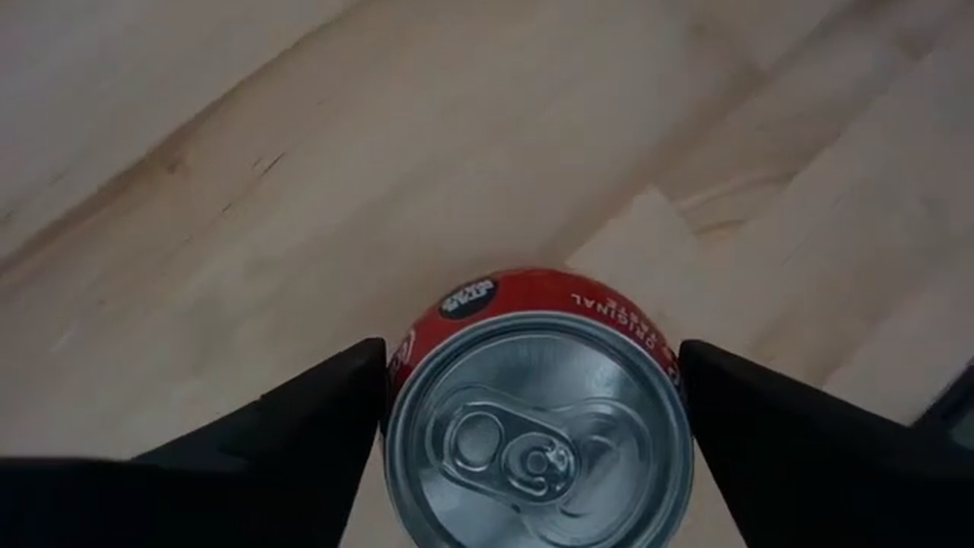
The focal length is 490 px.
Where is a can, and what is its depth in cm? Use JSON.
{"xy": [536, 419], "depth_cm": 9.0}
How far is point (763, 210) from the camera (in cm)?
24.1
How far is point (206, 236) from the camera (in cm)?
19.1
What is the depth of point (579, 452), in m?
0.091
